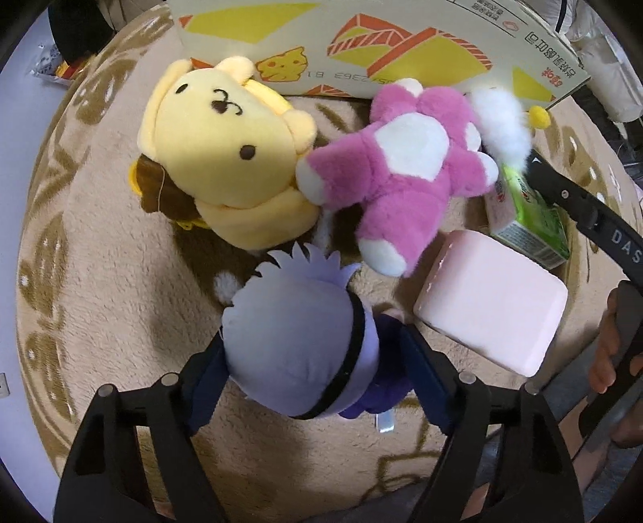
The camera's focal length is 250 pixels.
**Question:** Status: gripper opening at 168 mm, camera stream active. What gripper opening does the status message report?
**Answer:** 168 mm

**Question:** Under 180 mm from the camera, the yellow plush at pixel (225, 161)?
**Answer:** Yes.

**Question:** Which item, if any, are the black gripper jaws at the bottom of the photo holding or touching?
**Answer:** A lavender-and-purple plush toy

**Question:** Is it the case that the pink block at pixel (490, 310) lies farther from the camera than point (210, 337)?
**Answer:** No.

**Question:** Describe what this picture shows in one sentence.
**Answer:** Black gripper jaws close around a lavender-haired plush on a brown patterned blanket, with a yellow plush, a pink-purple and white plush, a pale pink case and some boxes nearby, and a hand holding another device at the right.

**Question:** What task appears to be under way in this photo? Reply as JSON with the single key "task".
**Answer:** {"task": "picking up or moving plush toys on a round surface"}

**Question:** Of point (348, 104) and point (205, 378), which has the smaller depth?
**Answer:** Point (205, 378).

